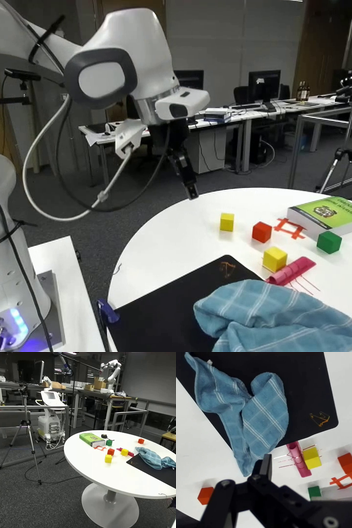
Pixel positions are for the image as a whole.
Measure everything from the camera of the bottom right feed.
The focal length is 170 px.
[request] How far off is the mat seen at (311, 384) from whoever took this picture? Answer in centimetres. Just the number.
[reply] 44.6
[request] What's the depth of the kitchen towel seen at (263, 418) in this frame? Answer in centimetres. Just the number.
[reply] 43.8
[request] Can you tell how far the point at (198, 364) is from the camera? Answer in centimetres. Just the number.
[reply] 39.7
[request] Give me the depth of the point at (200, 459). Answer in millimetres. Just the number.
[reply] 639
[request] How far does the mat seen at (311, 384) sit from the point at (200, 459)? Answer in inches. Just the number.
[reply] 18.2
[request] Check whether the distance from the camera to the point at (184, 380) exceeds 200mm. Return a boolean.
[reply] true
